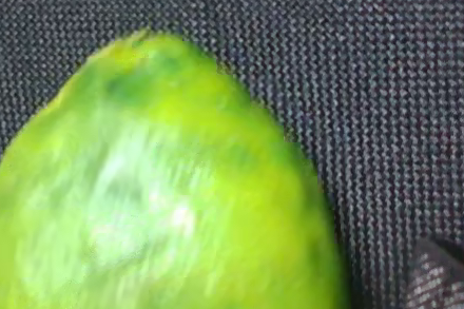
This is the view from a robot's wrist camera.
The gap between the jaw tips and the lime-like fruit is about 0.034 metres.
